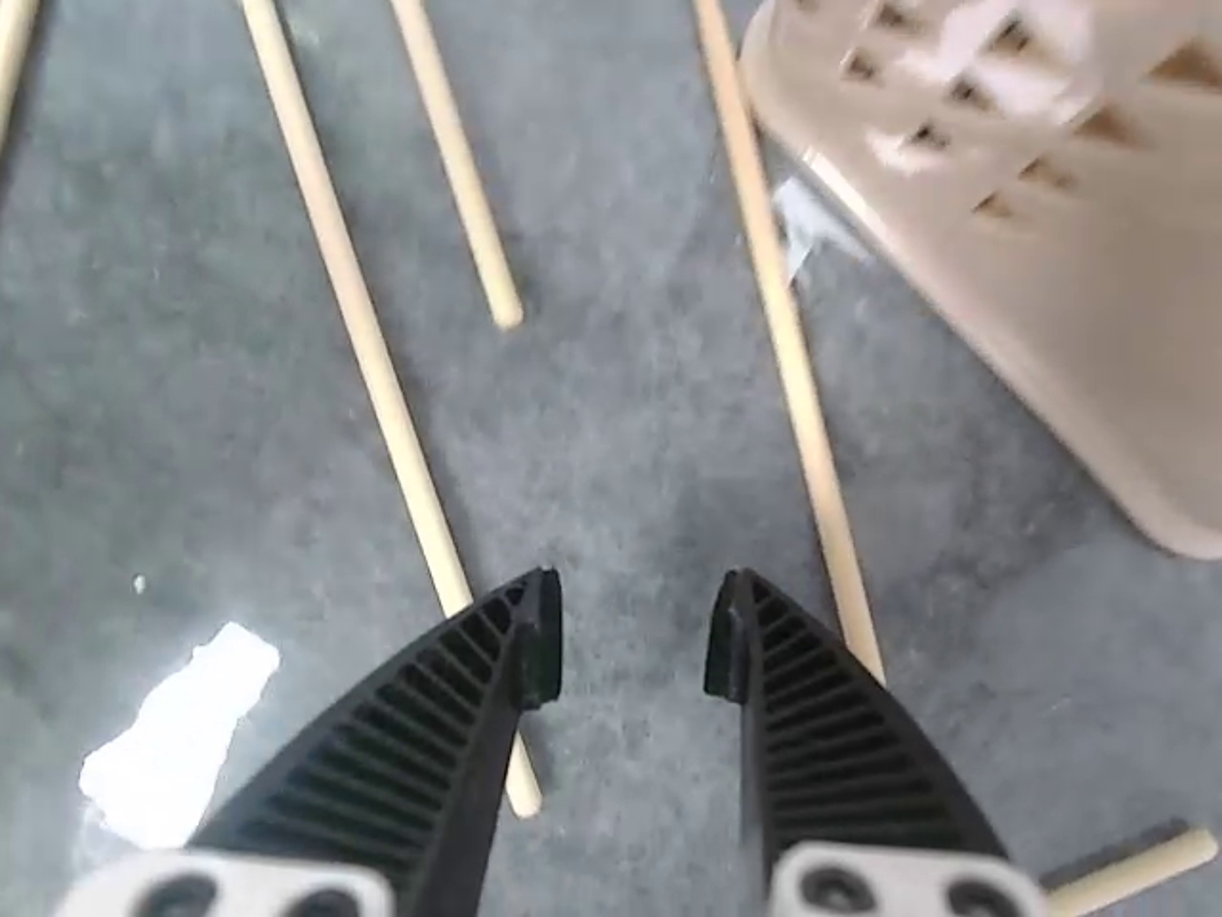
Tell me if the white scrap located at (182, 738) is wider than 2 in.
no

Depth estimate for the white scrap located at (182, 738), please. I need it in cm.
approximately 16.9 cm

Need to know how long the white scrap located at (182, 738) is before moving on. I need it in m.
approximately 0.047 m

